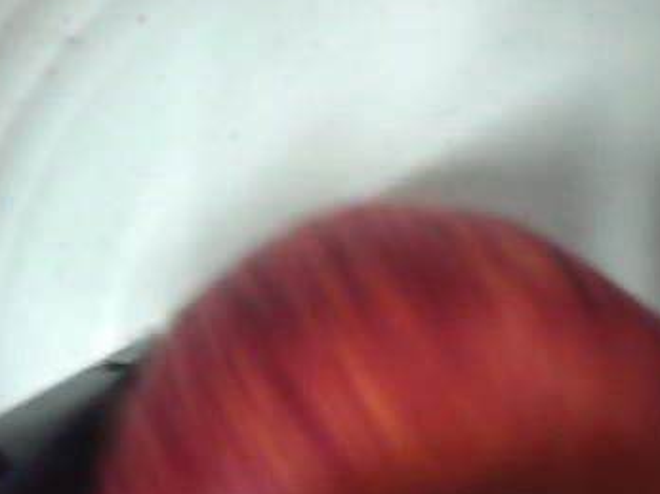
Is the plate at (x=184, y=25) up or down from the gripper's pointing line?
up
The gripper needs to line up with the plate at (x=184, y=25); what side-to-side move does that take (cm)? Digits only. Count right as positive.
-3
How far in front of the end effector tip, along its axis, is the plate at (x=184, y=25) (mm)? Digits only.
6
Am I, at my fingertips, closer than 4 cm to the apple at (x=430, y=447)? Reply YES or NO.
NO
